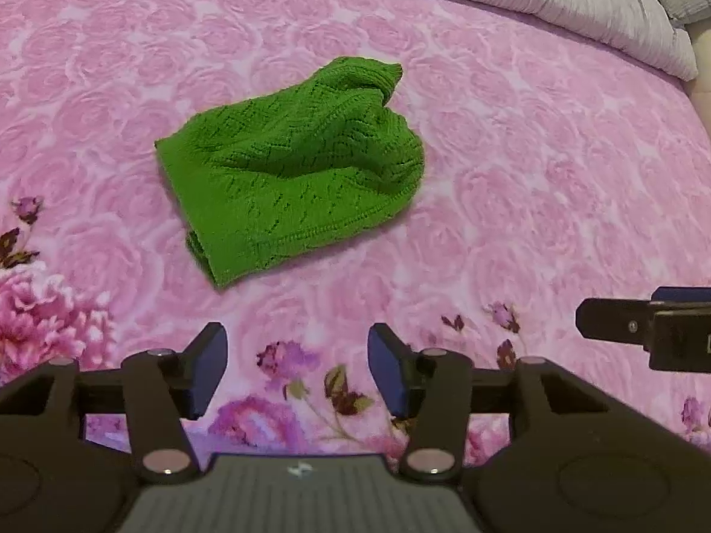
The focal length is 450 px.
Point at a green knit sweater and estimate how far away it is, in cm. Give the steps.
Location: (276, 177)
Edges: (182, 212), (406, 122)
Size in pixels = sqrt((406 - 182)^2 + (212 - 122)^2) = 241 px
Actual size ≈ 28.6 cm
Distance from the camera = focal length * actual size / size in pixels = 450 * 28.6 / 241 = 53.4 cm
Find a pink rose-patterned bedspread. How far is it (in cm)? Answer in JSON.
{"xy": [21, 234], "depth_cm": 47.6}
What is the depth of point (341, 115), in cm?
50.3
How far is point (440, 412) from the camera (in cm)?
7.5
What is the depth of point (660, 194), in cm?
65.7
